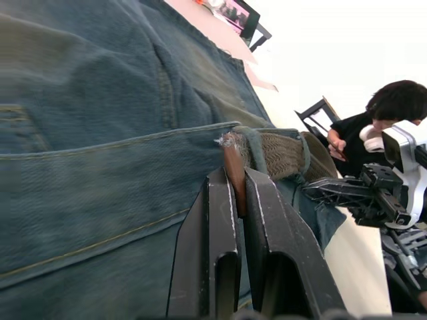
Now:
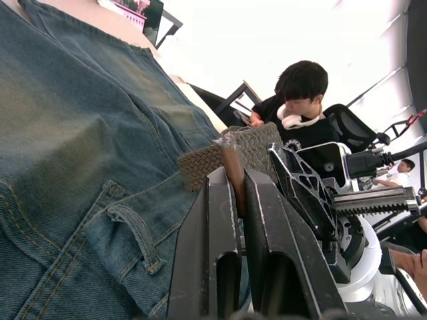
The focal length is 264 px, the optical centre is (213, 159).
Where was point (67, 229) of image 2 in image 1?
hidden
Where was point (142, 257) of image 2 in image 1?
hidden
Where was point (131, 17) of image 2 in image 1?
[230, 27]
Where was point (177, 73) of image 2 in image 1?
[270, 81]
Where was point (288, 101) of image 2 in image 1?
[379, 121]
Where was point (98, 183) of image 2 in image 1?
hidden
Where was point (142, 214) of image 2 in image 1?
hidden
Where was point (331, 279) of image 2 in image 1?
on the gripper
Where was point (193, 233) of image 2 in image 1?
on the gripper
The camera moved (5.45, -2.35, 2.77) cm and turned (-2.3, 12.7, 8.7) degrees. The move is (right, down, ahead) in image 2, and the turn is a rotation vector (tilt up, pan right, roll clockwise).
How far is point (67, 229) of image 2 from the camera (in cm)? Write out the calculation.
In image 1: hidden, so can't triangulate
Depth by eye ~ 16.5 cm
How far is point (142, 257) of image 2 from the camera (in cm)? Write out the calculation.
In image 1: hidden, so can't triangulate
Depth by eye ~ 16.7 cm
